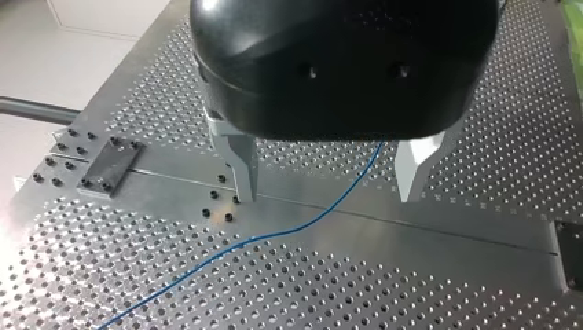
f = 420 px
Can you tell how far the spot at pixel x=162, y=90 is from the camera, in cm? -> 69.6 centimetres
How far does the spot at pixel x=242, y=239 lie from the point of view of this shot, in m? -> 0.520 metres
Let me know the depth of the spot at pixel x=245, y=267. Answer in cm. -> 49.8 centimetres
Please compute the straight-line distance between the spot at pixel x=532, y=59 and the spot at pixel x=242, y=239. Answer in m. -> 0.645 metres
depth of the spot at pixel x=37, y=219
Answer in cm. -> 52.9 centimetres
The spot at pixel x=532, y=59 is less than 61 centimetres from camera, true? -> no
